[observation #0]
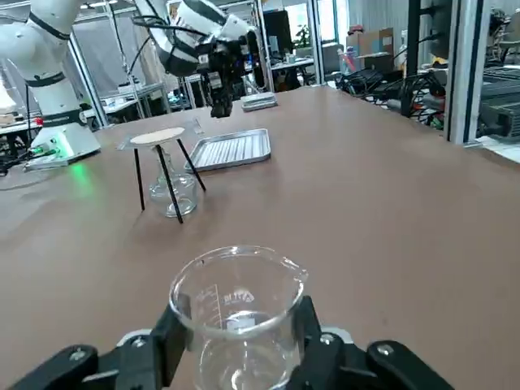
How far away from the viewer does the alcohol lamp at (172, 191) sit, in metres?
0.47

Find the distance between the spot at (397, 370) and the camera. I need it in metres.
0.09

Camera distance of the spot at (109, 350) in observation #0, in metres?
0.28

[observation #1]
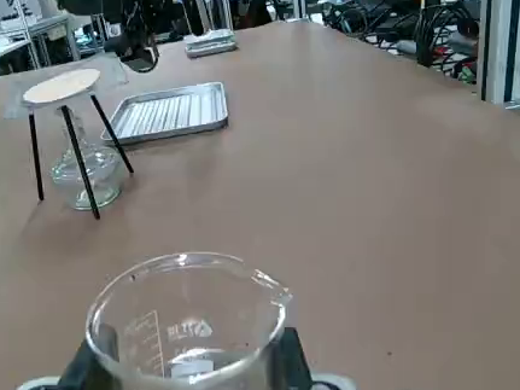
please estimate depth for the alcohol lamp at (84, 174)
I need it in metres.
0.47

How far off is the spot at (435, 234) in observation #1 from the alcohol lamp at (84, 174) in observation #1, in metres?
0.33

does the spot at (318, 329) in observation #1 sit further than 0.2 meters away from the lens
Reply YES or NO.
YES

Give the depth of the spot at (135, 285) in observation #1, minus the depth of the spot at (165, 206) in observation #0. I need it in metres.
-0.34

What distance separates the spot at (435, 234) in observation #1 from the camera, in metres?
0.39

